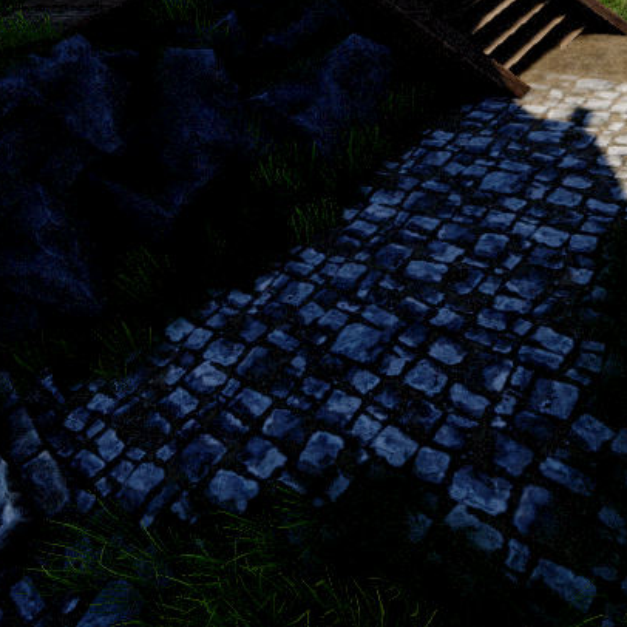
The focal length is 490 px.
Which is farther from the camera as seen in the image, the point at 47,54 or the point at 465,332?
the point at 47,54

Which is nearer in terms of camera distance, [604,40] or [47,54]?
[47,54]

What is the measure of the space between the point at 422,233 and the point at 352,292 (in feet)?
3.59

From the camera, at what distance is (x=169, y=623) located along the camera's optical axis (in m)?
3.17

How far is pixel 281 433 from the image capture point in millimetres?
4033

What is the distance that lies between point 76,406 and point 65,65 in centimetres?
330

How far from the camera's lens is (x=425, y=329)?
4396mm

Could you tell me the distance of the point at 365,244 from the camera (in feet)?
18.2

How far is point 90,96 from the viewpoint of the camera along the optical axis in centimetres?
556

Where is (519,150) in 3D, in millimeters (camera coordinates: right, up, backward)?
(2563, 1988, -6070)

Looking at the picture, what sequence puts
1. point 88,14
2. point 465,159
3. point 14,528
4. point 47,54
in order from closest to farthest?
point 14,528, point 47,54, point 465,159, point 88,14

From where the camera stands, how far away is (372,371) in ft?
13.8

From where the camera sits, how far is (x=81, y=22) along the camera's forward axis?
21.9 ft

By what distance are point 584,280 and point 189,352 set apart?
3.82 meters

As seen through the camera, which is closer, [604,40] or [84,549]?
[84,549]

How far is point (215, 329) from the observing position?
17.1 feet

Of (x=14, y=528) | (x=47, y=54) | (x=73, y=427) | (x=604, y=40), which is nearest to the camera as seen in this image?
(x=14, y=528)

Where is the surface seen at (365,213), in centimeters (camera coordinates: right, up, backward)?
(64, 115, -599)

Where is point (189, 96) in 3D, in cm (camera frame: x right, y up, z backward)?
(-135, 241, -611)

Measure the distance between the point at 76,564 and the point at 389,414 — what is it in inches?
102

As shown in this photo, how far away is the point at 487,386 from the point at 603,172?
3.22 metres

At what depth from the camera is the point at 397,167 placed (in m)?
6.55

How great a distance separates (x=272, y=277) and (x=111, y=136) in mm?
2195
